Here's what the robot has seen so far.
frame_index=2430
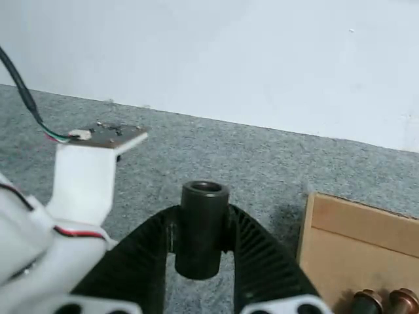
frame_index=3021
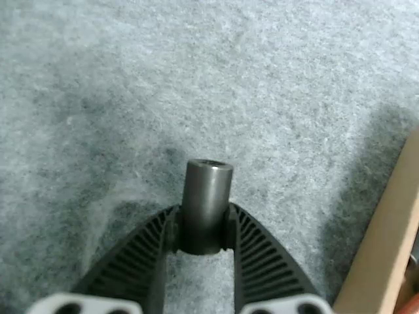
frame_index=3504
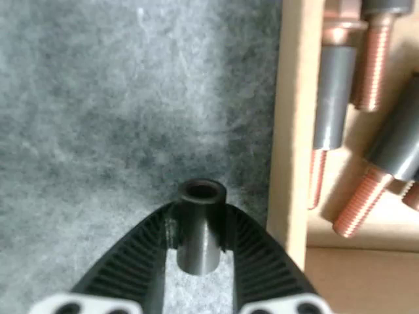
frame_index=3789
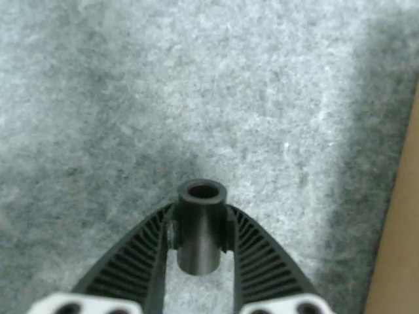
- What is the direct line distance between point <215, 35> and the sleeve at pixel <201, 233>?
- 103 millimeters
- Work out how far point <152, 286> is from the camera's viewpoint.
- 84 millimeters
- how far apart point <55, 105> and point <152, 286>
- 115 millimeters
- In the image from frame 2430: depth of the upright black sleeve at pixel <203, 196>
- 115 millimeters
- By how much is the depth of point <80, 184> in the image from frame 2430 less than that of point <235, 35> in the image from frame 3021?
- 89 millimeters
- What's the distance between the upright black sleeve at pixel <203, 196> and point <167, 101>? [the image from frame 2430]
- 398 millimeters
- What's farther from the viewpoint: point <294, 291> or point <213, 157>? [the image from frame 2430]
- point <213, 157>
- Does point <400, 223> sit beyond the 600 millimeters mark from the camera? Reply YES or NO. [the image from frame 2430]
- NO
